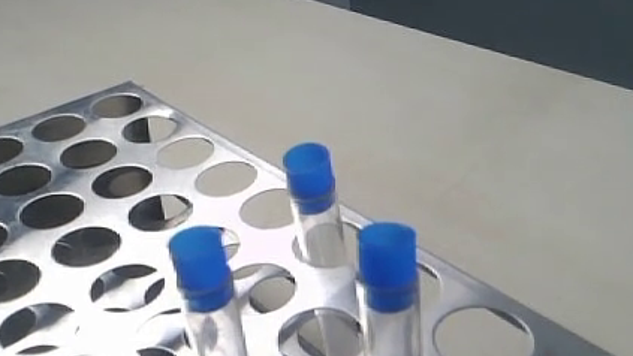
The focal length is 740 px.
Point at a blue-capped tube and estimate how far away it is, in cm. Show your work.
Position in the image: (386, 246)
Edge pixels: (364, 332), (419, 329)
Apparent size = sqrt((419 - 364)^2 + (332 - 329)^2) = 55 px
Real size ≈ 1.1 cm
Distance from the camera = focal length * real size / apparent size = 740 * 1.1 / 55 = 14.8 cm
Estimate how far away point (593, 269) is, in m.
0.314
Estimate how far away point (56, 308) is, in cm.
20.1
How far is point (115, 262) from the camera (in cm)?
21.6
